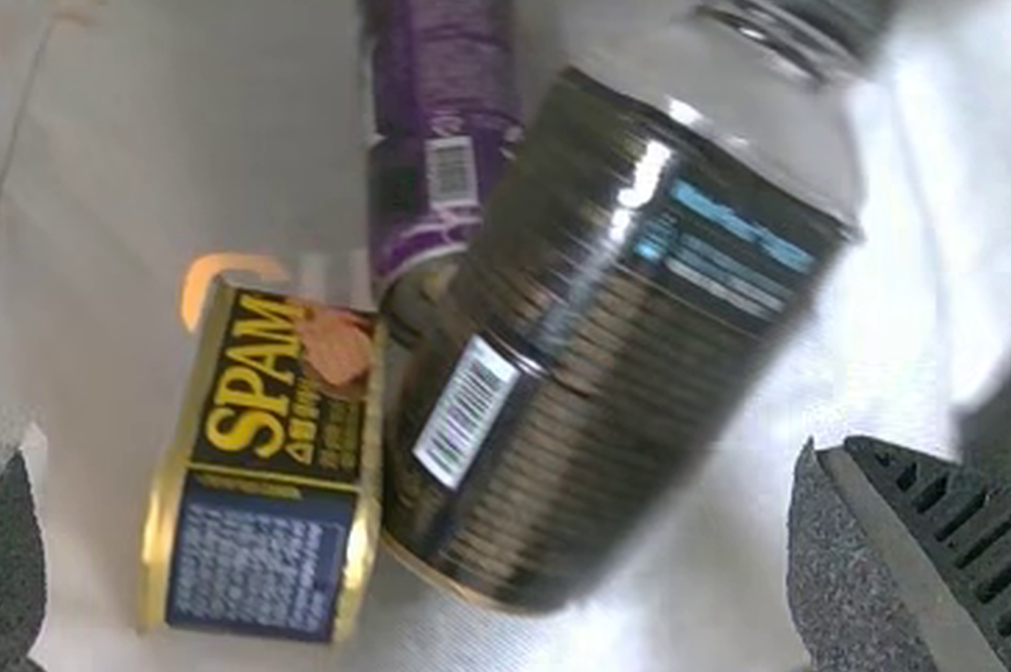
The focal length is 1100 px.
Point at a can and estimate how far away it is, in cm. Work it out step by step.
Pixel: (265, 487)
Endpoints: (168, 451), (379, 486)
Span in pixels = √((379 - 168)² + (486 - 451)²) = 214 px
Actual span ≈ 4.9 cm
Distance from the camera = focal length × actual span / span in pixels = 1100 × 4.9 / 214 = 25.2 cm
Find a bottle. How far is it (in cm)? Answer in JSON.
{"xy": [673, 209], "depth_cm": 21.5}
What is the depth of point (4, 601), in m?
0.107
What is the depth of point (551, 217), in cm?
23.0
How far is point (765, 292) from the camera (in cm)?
22.3
